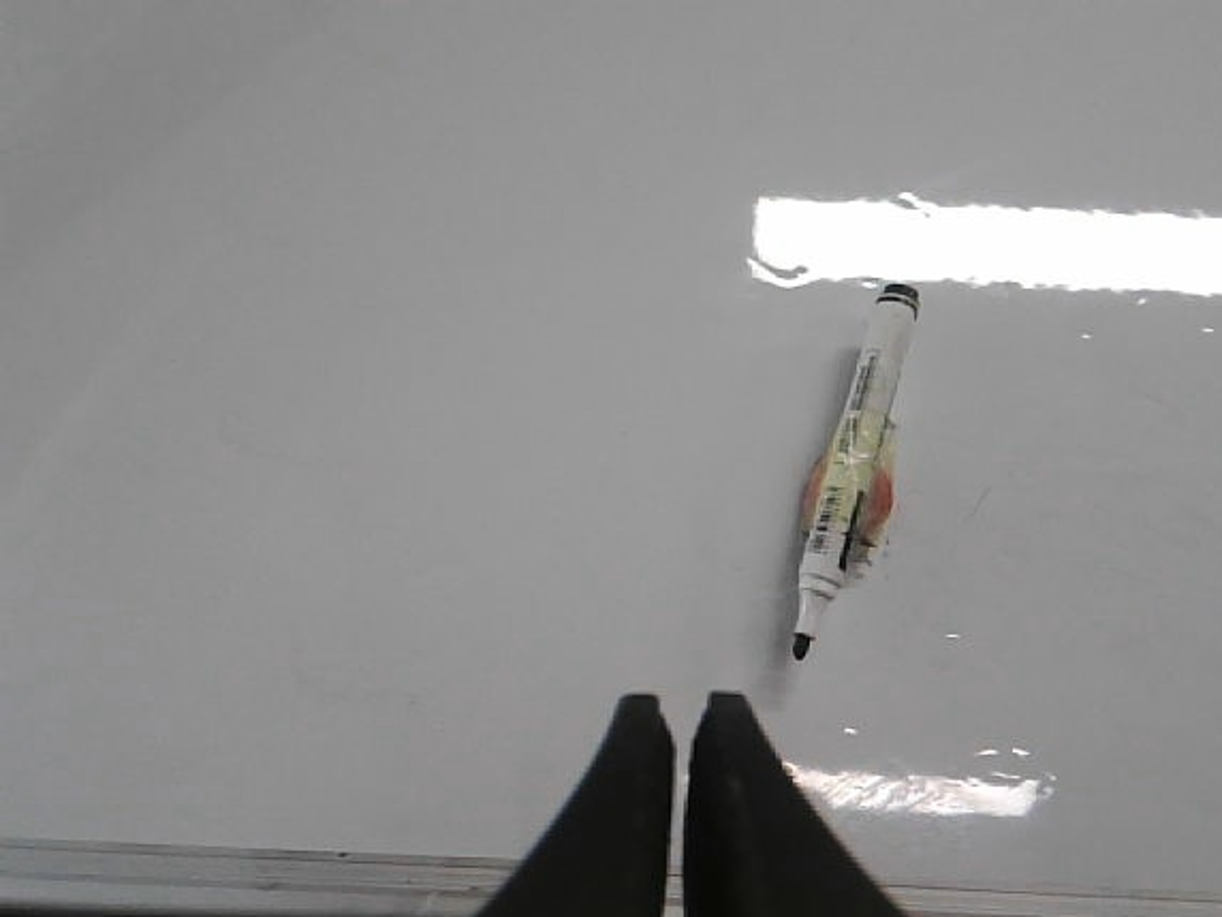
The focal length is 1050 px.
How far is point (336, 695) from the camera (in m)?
0.33
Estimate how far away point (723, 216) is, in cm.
40.7
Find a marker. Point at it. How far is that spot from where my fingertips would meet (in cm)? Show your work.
Where the fingertips would meet: pixel (681, 769), depth ≈ 11.6 cm
Marker: pixel (847, 471), depth ≈ 34.9 cm
Forward = object depth − fingertip depth = 34.9 − 11.6 = 23.3 cm
Right of the fingertips ≈ 5.4 cm
Down from the fingertips ≈ -3.3 cm
Distance = √(forward² + right² + down²) = √(23.3² + 5.4² + (-3.3)²) = 24.1 cm
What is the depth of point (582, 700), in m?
0.34
